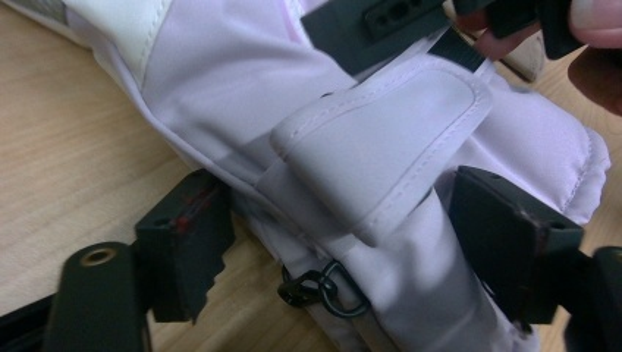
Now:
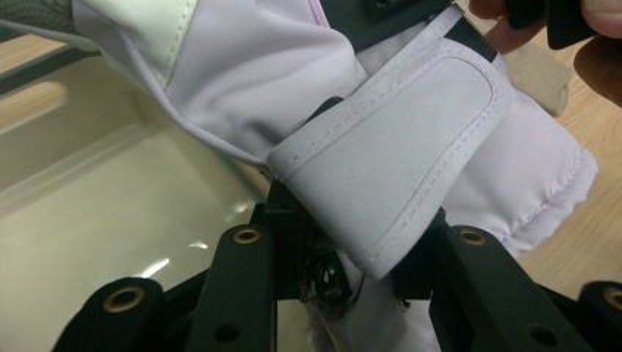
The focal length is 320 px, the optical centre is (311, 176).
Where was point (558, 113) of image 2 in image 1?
[531, 80]
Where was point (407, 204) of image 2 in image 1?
moved
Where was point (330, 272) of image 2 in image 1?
moved
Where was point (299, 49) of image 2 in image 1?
moved
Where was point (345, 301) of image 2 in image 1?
moved
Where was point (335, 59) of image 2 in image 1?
moved
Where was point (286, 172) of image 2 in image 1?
moved
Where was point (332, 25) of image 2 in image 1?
moved
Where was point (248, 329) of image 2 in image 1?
on the gripper
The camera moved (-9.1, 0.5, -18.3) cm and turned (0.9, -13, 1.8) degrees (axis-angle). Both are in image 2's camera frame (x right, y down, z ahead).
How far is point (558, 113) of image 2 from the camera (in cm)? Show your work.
Match in image 1: (531, 80)
Lens distortion: small
Without the rotation = (531, 80) rotated by (-0.9, 13, -1.8) degrees = (654, 56)
Disparity in x = 654 - 558 = 96 px
Pixels from centre = 654 - 311 = 343 px
Depth = (focal length * move right - pixels from centre * move ahead) / disparity = (320 * (-9.1) - 343 * (-18.3)) / 96 = (-2912 - (-6276.9)) / 96 = 3364.9 / 96 = 35.1 cm
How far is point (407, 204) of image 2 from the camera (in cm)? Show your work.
Match in image 1: it moved, so can't triangulate
Estimated depth ≈ 7.1 cm
